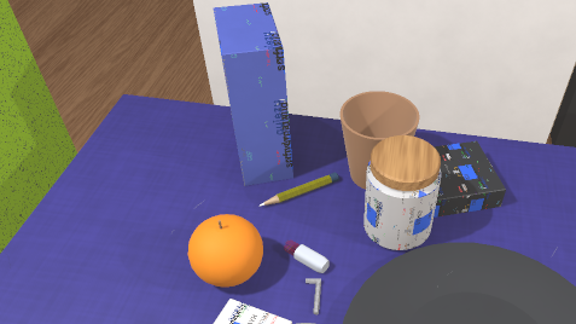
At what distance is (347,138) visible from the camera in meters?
0.593

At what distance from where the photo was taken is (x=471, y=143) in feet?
2.095

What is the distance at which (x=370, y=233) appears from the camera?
56.6 cm

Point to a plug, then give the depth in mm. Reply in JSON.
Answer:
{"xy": [307, 256], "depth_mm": 546}

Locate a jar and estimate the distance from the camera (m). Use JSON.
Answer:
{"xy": [401, 191], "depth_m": 0.504}

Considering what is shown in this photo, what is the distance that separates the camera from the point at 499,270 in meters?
0.519

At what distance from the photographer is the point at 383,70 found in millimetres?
1012

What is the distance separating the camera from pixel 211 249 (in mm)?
504

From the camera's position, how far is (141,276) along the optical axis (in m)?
0.562

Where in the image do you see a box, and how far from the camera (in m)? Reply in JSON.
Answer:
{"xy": [466, 180], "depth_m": 0.592}
